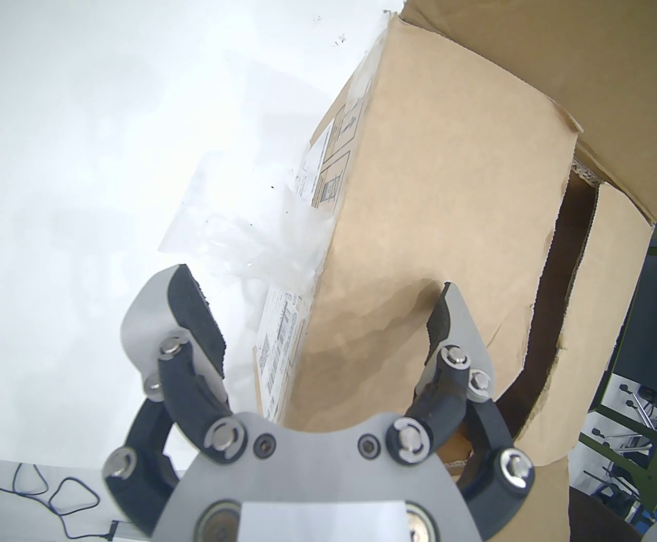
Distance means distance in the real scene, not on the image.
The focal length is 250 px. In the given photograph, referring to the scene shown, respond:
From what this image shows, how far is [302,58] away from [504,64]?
7.72 inches

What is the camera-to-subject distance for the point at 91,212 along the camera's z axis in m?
0.21

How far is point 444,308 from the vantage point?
0.10 m

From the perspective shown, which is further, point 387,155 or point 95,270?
point 95,270

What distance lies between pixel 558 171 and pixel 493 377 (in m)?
0.15

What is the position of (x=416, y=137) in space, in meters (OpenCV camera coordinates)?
(0.044, -0.063, 0.111)

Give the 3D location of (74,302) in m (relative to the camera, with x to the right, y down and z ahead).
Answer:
(-0.226, 0.026, 0.213)

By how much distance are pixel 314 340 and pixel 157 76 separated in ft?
0.88

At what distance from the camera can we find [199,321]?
9.9 cm

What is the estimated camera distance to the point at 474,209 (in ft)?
0.41

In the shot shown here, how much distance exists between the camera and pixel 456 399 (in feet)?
0.22

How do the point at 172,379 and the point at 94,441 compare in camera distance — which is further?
the point at 94,441

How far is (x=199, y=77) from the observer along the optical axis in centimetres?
21.4

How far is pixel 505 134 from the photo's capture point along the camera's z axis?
0.13 meters

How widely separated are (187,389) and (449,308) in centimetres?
9.9

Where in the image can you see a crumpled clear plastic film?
[246,232]

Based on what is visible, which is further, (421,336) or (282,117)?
(282,117)

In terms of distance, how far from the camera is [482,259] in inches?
5.20
